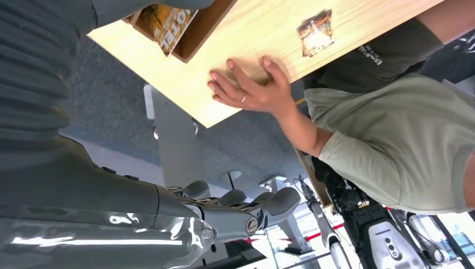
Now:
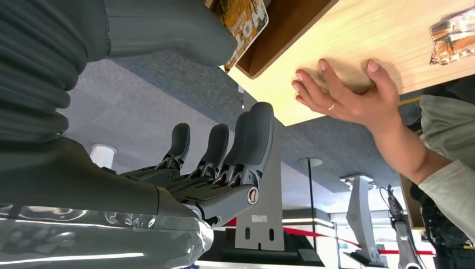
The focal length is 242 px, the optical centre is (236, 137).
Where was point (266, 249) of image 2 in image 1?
[212, 262]
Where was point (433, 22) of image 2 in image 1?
[298, 25]
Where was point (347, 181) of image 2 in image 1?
[266, 185]
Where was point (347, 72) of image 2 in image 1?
[249, 68]
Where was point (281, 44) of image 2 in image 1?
[206, 28]
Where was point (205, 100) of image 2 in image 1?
[112, 134]
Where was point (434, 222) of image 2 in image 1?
[337, 195]
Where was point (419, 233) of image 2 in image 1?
[329, 210]
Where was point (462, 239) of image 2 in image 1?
[356, 201]
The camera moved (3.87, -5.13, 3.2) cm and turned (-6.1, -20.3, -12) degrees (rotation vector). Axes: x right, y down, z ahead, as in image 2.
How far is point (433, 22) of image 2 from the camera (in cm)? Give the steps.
Match in image 1: (298, 25)
Lens distortion: small
Without the rotation = (298, 25) rotated by (6.1, 20.3, 12) degrees = (445, -5)
Parallax in y = -5 − 22 = -27 px
Pixels from centre = -5 − 137 = -142 px
Depth = (focal length × move down − pixels from centre × move ahead) / parallax = (242 × (-5.13) − (-142) × 3.2) / (-27) = (-1241.46 − (-454.4)) / (-27) = -787.06 / (-27) = 29.2 cm
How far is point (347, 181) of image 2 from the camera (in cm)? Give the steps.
Match in image 1: (266, 185)
Lens distortion: small
Without the rotation = (266, 185) rotated by (6.1, 20.3, 12) degrees = (350, 177)
Parallax in y = 177 − 181 = -4 px, too small to triangulate
Estimated depth ≈ 320.3 cm
